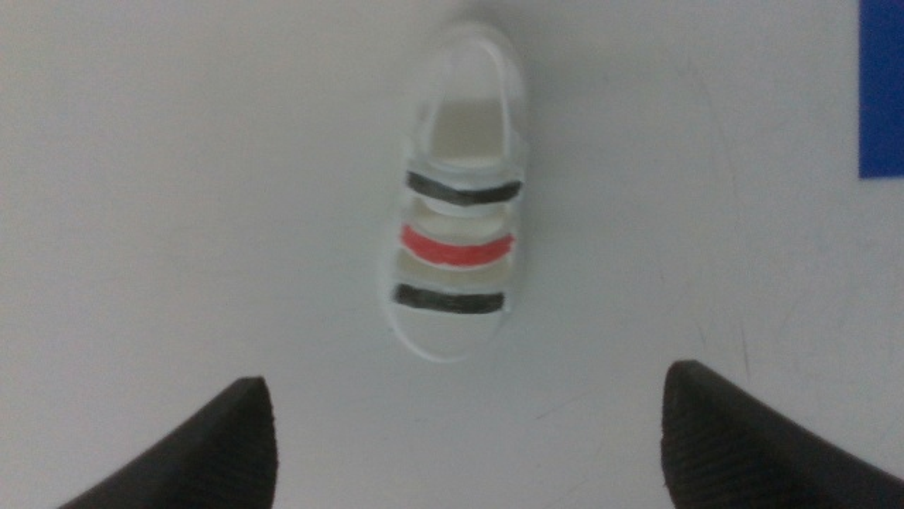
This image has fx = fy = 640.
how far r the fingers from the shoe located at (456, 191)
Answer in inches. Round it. Roughly 4 inches.
